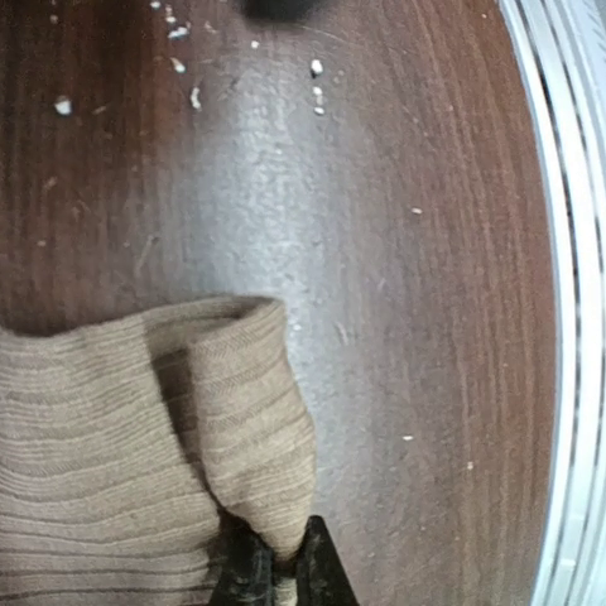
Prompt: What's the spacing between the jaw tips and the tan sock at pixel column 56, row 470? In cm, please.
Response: About 5.4 cm.

